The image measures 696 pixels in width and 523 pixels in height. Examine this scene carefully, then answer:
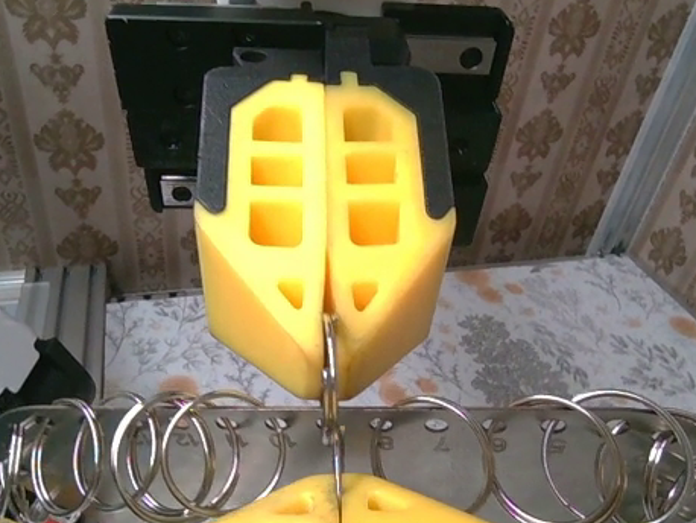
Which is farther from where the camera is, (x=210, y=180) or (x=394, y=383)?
(x=394, y=383)

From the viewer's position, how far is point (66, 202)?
0.647 m

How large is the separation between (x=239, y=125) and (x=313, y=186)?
0.021 meters

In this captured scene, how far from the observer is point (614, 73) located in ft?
2.486

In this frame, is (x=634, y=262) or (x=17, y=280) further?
(x=634, y=262)

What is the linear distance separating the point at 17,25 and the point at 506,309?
0.598 m

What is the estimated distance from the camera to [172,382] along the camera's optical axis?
1.874 feet

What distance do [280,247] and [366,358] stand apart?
29 mm

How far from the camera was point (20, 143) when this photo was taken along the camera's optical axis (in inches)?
23.44

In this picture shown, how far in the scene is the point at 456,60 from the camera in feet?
0.520

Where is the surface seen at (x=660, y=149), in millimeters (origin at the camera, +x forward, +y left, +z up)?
(825, -428, 153)

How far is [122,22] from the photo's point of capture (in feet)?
0.446

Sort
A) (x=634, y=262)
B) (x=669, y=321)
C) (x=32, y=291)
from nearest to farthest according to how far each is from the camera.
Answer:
(x=32, y=291) < (x=669, y=321) < (x=634, y=262)

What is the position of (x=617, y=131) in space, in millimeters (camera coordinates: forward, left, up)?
(816, -365, 176)

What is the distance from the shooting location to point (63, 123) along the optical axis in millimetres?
597

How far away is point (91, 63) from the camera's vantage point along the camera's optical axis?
57.2 centimetres

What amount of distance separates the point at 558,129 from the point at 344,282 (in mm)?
753

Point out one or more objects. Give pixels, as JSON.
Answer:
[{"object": "ring-strung strip", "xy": [426, 427]}, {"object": "keyring", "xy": [330, 370]}]
